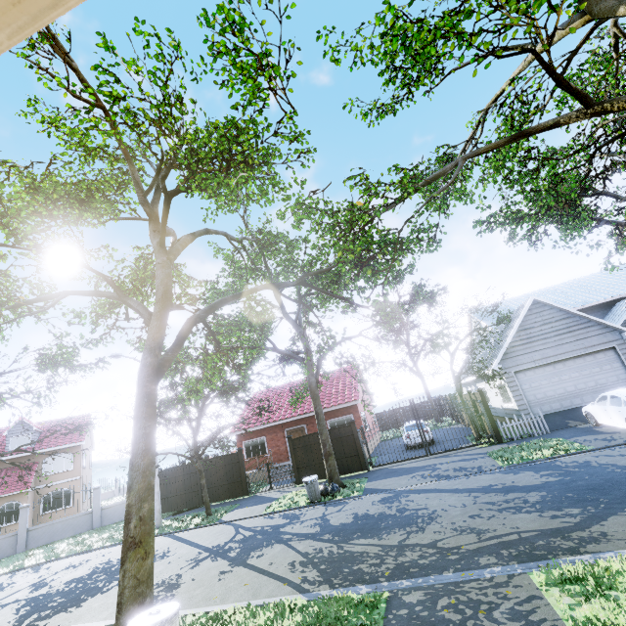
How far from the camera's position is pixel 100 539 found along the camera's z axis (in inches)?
644

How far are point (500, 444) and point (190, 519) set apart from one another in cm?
1562

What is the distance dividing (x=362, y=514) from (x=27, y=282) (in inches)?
554

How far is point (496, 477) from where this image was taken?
1042 cm

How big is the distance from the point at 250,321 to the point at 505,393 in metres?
15.3

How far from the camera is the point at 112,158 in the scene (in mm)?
10180

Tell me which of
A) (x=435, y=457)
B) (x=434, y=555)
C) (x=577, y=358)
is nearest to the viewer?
(x=434, y=555)

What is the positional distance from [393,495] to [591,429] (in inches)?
362

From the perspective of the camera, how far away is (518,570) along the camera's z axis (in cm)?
523

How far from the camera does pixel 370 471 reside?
16.2m

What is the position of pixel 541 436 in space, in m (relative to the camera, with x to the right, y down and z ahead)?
(10.46, 5.67, 14.34)

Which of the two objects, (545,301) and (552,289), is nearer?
(545,301)

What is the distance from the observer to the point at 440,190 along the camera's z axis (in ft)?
26.7

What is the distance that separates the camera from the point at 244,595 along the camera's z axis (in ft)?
22.1

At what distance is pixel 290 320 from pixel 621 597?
1524 centimetres

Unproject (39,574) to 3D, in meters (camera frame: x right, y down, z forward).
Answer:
(-11.10, 10.63, 12.71)

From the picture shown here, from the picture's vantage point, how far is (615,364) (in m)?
16.2

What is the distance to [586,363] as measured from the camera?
16578mm

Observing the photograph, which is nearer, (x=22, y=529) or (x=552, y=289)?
(x=22, y=529)

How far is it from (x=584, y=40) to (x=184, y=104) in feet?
31.7

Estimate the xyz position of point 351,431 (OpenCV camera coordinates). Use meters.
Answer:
(2.11, 6.50, 17.11)

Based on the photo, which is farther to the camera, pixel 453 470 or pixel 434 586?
pixel 453 470

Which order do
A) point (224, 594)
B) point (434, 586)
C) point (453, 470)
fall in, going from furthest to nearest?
point (453, 470) > point (224, 594) > point (434, 586)
